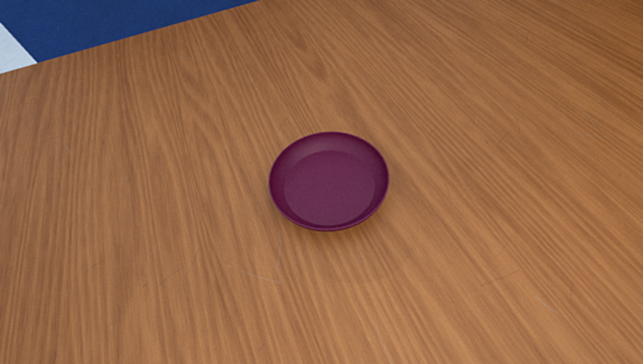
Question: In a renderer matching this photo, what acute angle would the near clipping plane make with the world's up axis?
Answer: About 55 deg.

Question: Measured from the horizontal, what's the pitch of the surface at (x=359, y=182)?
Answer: About 0 deg.

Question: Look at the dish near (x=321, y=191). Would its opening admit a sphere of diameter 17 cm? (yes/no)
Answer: No.

